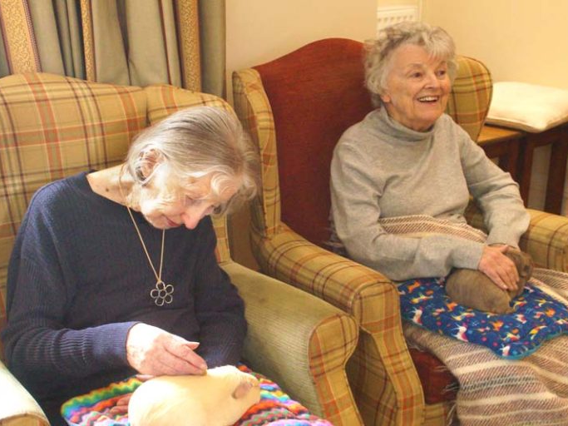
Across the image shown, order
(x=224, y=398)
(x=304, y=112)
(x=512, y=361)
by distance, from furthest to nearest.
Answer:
(x=304, y=112) → (x=512, y=361) → (x=224, y=398)

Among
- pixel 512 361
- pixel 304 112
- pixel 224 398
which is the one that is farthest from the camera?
pixel 304 112

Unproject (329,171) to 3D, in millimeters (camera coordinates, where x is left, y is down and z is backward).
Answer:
(-139, -125, -2076)

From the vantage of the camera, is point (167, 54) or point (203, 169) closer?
point (203, 169)

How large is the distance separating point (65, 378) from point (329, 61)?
1233 mm

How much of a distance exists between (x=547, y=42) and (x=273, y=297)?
224 centimetres

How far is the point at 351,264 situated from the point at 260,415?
1.76ft

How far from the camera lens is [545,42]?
3.18 metres

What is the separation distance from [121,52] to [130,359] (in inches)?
34.4

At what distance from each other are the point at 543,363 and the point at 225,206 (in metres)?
0.86

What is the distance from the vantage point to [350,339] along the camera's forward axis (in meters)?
1.51

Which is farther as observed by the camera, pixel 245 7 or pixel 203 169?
pixel 245 7

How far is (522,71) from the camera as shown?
3304mm

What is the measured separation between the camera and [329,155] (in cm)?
208

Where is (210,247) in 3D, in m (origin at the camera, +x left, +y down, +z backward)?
(0.17, 0.08, -1.57)

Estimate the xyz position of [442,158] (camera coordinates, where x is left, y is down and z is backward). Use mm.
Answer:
(-471, -161, -2018)

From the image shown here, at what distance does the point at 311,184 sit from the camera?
2045 mm

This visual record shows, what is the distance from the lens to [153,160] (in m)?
1.34

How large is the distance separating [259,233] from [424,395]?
63 cm

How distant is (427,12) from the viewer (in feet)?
12.2

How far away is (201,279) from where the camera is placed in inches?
61.5

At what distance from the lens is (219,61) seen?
1930 mm
